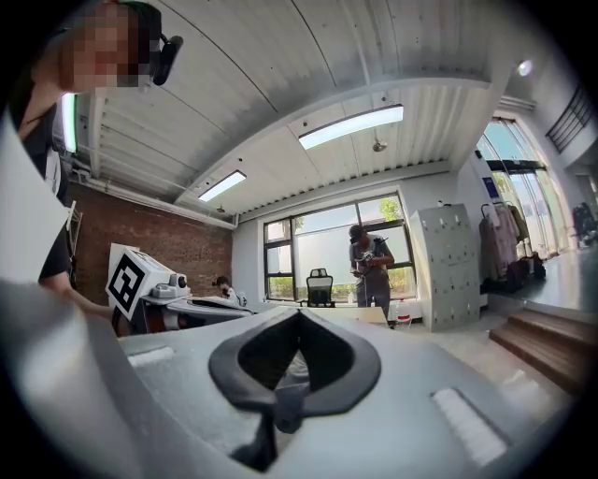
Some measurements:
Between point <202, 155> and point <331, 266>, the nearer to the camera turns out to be point <202, 155>.
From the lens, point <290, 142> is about 1.80 m away.
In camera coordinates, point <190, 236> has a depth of 3.01 m.
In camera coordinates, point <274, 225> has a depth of 3.98 m.
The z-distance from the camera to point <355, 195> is 2.78 m.
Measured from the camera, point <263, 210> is 3.66 m away.
